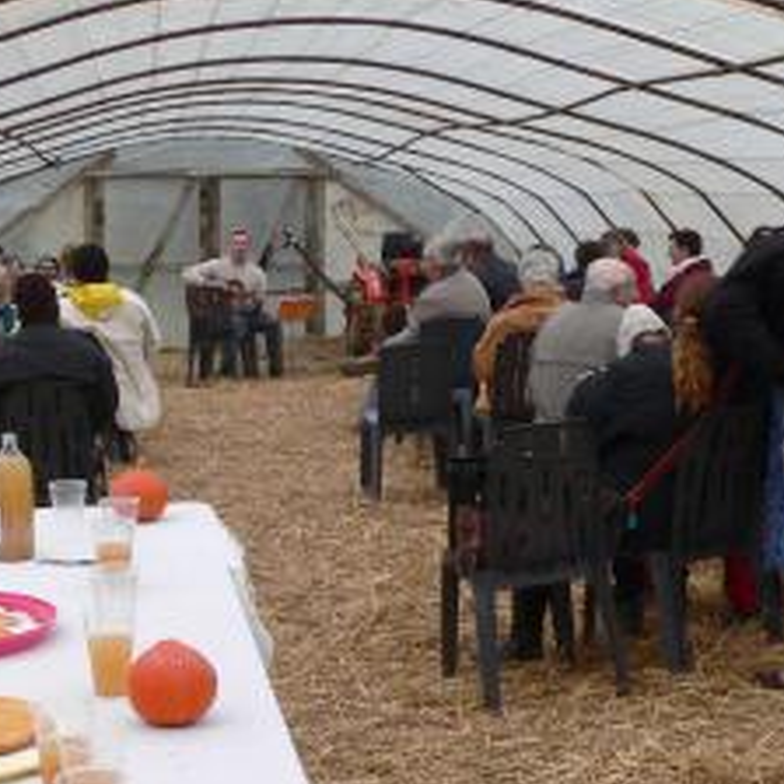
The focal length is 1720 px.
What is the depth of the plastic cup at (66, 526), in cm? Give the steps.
Opposite edges: (66, 478), (66, 563)
Actual size ≈ 17.9 cm
Size in the image = 563 - 478 = 85 px
Distance from the camera = focal length · actual size / size in the image = 1720 · 17.9 / 85 = 362.2 cm
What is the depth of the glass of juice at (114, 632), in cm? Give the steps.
Opposite edges: (110, 565), (110, 698)
Actual size ≈ 19.2 cm
Size in the image = 698 - 565 = 133 px
Distance from the camera = focal length · actual size / size in the image = 1720 · 19.2 / 133 = 248.3 cm
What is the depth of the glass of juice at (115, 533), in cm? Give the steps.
Opposite edges: (117, 497), (111, 569)
Actual size ≈ 13.0 cm
Size in the image = √((117 - 111)² + (569 - 497)²) = 72 px
Distance from the camera = focal length · actual size / size in the image = 1720 · 13.0 / 72 = 310.6 cm
